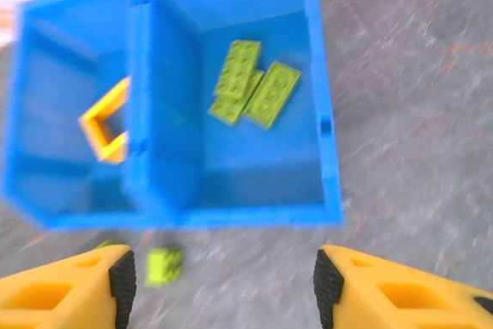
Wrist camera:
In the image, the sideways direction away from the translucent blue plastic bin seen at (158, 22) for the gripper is right.
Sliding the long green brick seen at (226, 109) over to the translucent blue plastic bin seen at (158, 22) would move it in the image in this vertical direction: up.
